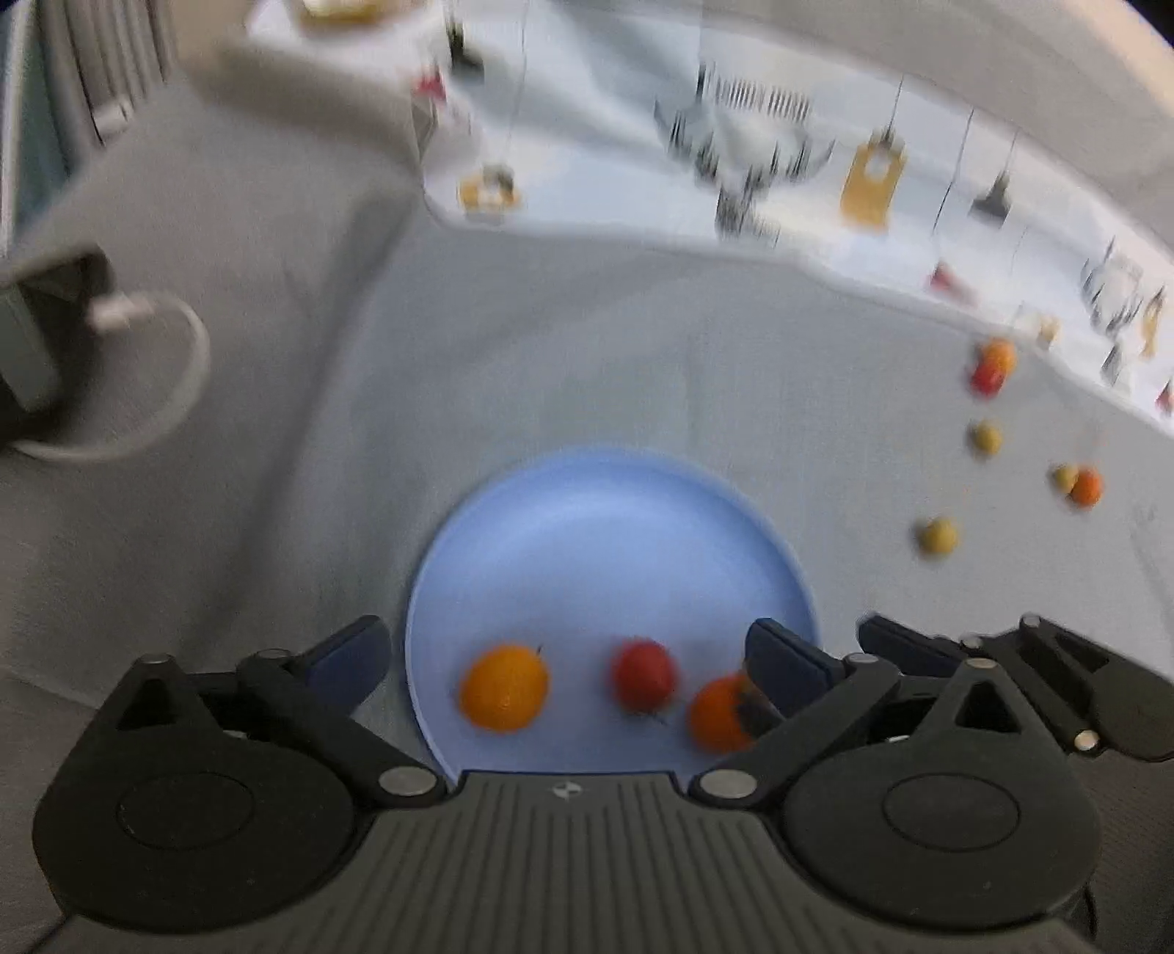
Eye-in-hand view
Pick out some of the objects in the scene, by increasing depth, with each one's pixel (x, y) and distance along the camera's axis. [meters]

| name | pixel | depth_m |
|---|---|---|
| red cherry tomato | [644, 675] | 0.226 |
| blue plate | [571, 556] | 0.261 |
| small yellow-green fruit | [939, 537] | 0.291 |
| small yellow-green fruit | [986, 436] | 0.343 |
| red cherry tomato | [987, 379] | 0.374 |

